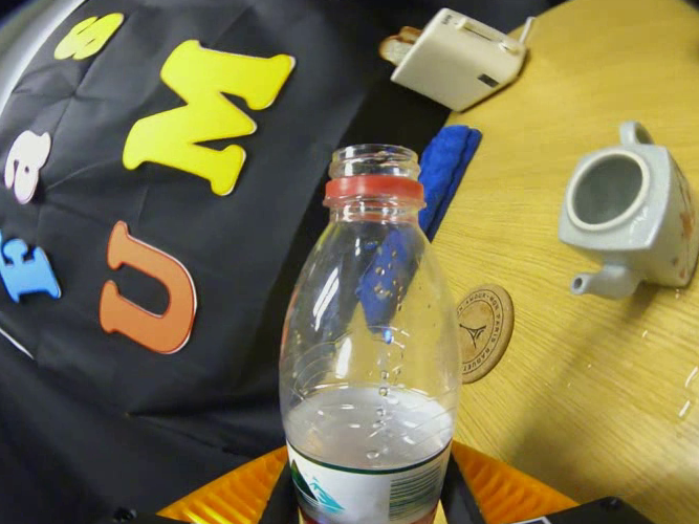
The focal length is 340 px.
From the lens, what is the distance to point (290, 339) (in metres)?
0.094

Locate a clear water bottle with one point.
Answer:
(370, 324)

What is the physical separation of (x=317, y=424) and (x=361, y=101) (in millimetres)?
632

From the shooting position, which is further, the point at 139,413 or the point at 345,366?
the point at 139,413

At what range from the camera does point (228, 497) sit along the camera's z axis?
7.8cm

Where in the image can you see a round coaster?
[483, 332]

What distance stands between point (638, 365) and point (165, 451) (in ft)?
3.008

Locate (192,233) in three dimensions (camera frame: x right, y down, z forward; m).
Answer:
(-0.308, -0.073, 0.608)

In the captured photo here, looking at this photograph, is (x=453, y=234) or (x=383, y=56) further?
(x=383, y=56)

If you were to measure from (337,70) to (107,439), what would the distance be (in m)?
1.077

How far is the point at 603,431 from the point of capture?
0.416 feet

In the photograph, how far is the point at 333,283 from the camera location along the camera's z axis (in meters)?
0.091

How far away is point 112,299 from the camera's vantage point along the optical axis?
2.049 feet

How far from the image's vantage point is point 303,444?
0.274ft

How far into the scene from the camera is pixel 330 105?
1.871 ft

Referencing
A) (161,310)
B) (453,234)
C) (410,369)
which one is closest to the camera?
(410,369)

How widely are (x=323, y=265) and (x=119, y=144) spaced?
2.419 feet

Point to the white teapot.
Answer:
[630, 213]

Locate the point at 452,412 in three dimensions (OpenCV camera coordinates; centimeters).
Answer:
(3.1, 5.2, 8.9)

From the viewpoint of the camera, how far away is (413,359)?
0.085 m
